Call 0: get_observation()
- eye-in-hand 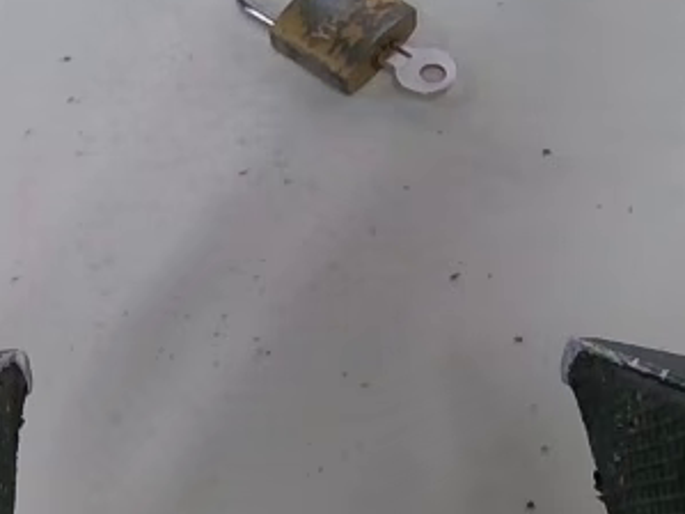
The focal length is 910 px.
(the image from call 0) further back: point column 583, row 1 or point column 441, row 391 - point column 583, row 1
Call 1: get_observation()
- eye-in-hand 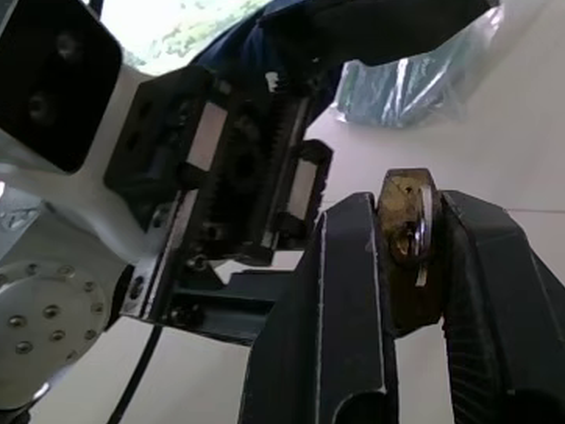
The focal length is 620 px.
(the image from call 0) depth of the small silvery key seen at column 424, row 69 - 17.6 cm
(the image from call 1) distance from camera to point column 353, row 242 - 7.9 cm
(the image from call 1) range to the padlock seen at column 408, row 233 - 9.2 cm
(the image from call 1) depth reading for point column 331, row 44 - 16.5 cm
